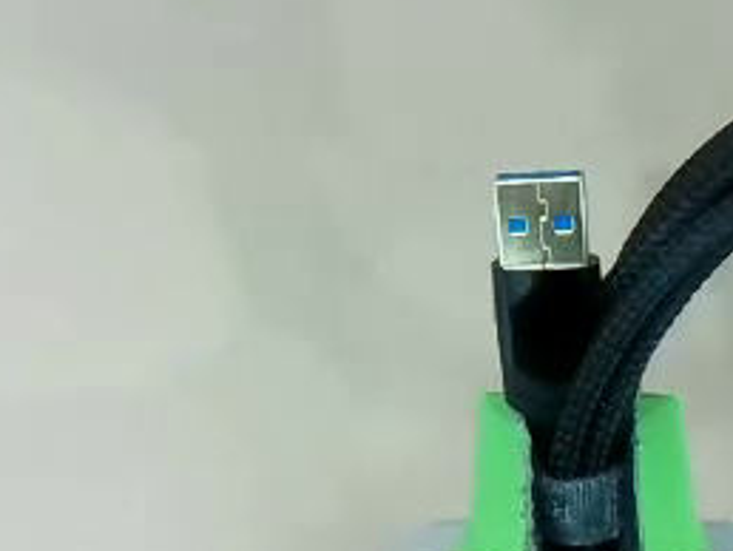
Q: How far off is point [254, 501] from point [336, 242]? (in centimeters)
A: 7.0 cm
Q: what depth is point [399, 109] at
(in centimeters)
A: 20.8 cm
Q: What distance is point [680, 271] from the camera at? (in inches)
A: 5.2 in
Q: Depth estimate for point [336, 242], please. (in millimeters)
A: 220 mm
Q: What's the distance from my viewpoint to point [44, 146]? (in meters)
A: 0.218 m
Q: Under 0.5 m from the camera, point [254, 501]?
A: yes
